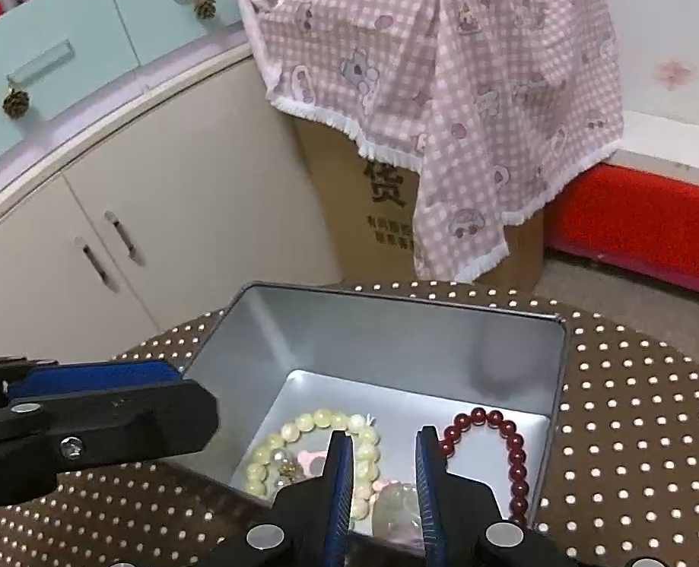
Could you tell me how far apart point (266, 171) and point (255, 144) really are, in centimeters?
About 7.2 cm
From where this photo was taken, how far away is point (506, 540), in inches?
About 2.8 in
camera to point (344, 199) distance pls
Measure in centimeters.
About 109.3 cm
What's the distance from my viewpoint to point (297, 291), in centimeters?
About 20.5 cm
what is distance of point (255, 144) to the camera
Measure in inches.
About 38.4 in
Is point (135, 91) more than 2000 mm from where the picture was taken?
No
